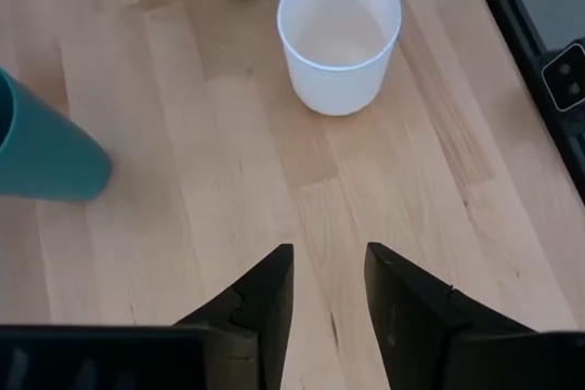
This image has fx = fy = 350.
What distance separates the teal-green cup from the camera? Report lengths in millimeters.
Looks like 222 mm.

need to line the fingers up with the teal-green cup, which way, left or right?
From what I can see, left.

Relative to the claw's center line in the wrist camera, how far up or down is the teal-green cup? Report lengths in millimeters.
Offset is 6 mm up.

